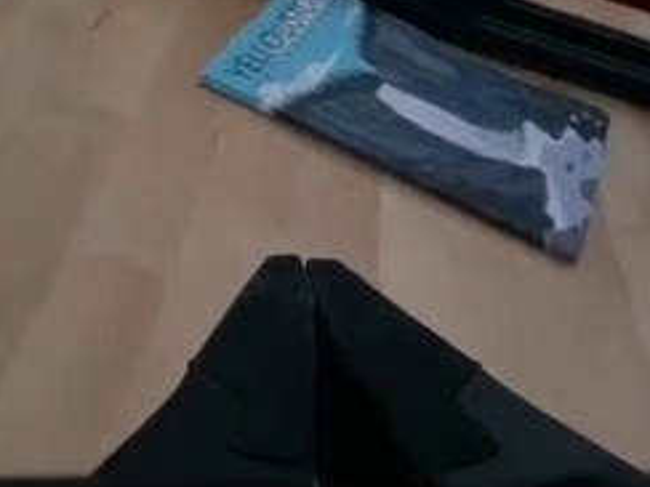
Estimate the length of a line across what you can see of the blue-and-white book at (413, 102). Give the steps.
Real size ≈ 21.6 cm
Edges: (251, 24), (596, 191)
Size in pixels = sqrt((596 - 251)^2 + (191 - 24)^2) = 383 px
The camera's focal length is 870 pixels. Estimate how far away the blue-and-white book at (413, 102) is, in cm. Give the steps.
Distance = focal length * real size / size in pixels = 870 * 21.6 / 383 = 49.1 cm
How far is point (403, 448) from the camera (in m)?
0.065
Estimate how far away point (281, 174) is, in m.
0.425
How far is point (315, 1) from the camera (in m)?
0.556
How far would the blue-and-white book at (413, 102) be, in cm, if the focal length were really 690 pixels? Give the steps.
Distance = focal length * real size / size in pixels = 690 * 21.6 / 383 = 38.9 cm
